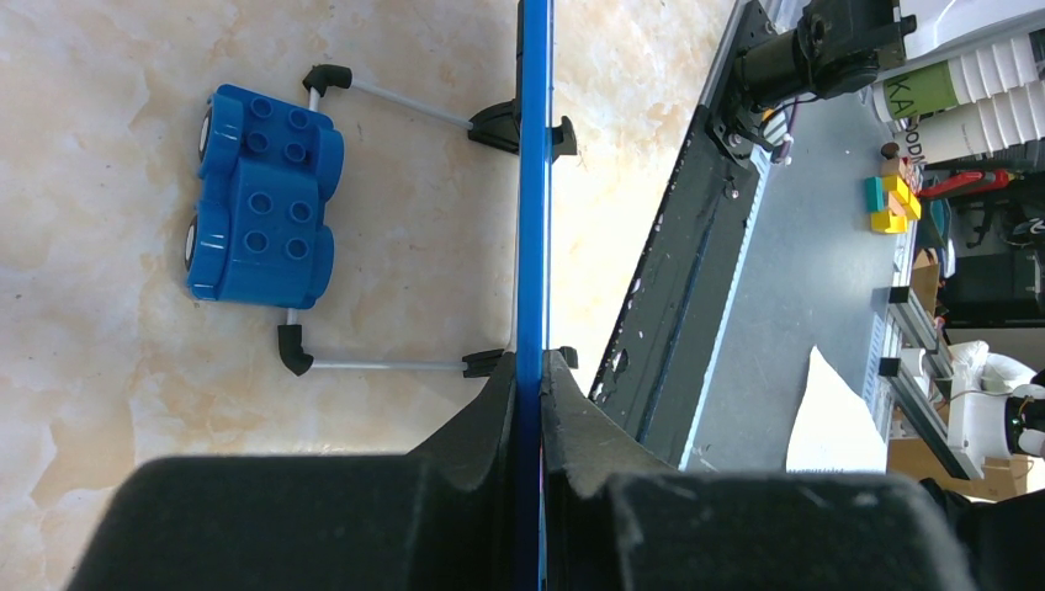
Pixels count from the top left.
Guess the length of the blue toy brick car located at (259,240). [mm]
92
